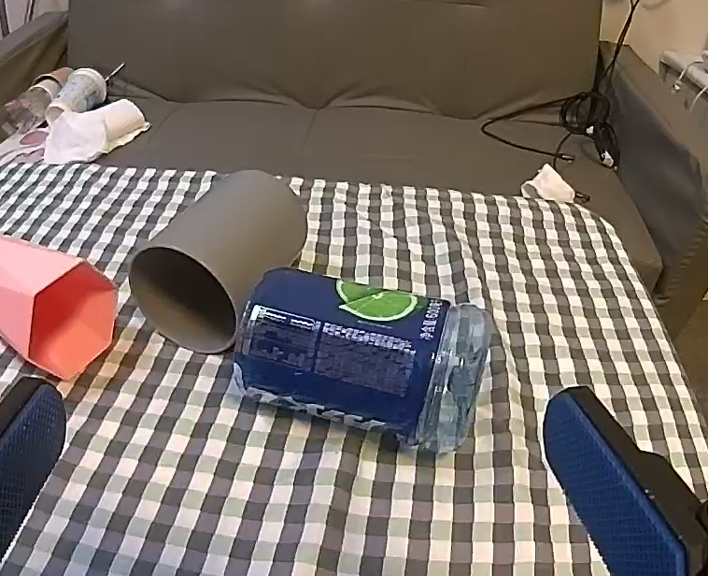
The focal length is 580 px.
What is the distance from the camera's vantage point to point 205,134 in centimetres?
100.5

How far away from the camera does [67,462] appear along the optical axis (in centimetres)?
24.9

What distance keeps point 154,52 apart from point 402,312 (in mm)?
1078

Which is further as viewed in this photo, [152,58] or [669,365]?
[152,58]

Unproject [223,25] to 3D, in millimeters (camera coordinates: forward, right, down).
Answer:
(1068, -263, -532)

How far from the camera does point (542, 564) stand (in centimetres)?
22.8

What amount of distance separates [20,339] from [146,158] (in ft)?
2.41

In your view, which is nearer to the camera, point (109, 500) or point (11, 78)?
point (109, 500)

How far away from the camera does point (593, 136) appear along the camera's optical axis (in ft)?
3.43

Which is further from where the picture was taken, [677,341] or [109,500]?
[677,341]

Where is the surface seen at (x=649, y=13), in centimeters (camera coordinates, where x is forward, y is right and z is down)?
(110.2, 70.4, -60.8)

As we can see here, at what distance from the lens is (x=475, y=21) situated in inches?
40.80

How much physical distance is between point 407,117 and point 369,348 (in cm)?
92.8

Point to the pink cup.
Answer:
[37, 307]

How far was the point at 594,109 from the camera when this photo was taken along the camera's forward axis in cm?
107.3

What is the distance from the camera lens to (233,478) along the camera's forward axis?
0.26 metres

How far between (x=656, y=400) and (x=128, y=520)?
0.29 metres

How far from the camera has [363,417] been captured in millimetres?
252
